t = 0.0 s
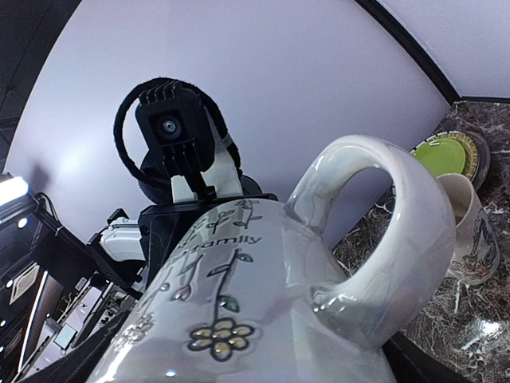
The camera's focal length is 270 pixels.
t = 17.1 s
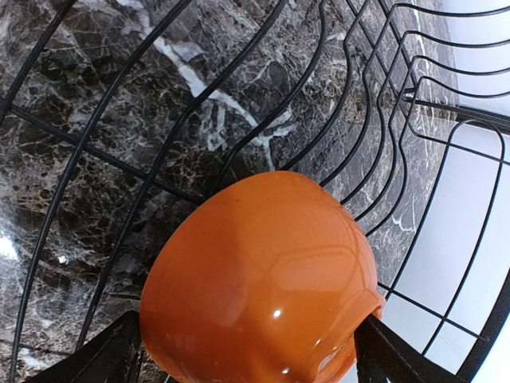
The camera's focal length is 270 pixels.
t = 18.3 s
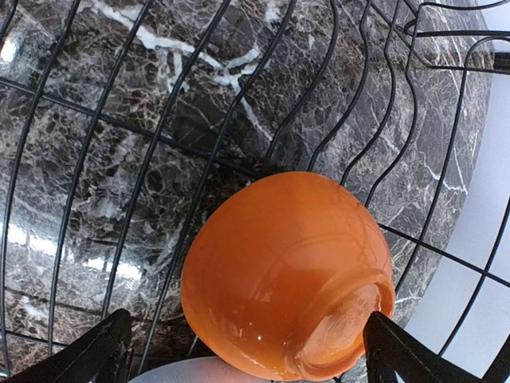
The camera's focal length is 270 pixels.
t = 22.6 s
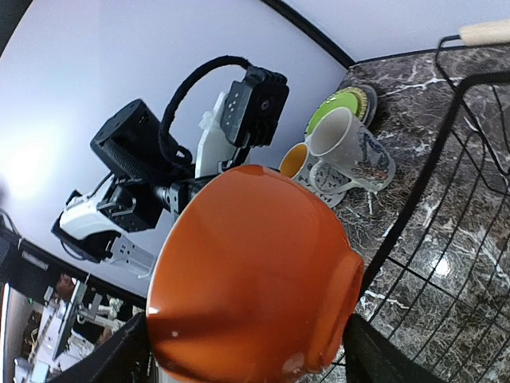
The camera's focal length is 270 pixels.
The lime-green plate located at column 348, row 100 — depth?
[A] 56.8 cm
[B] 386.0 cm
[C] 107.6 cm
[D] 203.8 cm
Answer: A
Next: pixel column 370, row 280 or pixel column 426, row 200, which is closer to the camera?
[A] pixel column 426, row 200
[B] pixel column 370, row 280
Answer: B
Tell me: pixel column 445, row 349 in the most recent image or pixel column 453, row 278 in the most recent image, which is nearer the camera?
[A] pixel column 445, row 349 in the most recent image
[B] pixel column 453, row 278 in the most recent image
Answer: A
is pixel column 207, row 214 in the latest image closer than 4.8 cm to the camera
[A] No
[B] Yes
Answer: A
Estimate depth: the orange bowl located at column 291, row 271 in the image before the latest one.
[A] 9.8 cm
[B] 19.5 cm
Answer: A
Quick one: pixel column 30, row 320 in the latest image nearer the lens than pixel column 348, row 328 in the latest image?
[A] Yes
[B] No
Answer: B
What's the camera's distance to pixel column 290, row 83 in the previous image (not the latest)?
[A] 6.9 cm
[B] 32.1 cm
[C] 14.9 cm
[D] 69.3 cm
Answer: C
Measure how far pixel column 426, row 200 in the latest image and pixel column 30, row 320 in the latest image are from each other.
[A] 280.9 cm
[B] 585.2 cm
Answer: B
